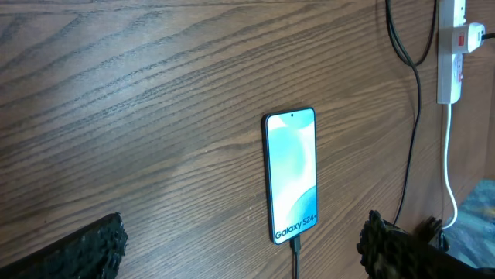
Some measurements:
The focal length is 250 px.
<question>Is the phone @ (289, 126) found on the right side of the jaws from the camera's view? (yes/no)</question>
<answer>Yes.</answer>
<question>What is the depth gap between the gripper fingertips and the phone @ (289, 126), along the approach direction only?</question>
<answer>Close to 0.190 meters.</answer>
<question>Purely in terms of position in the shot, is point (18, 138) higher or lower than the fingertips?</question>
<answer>Point (18, 138) is higher in the shot.</answer>
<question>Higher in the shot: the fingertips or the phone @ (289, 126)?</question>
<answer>In the shot, the phone @ (289, 126) appears higher than the fingertips.</answer>
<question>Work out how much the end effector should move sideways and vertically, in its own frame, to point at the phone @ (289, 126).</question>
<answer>It's 0.047 meters right and 0.039 meters down.</answer>
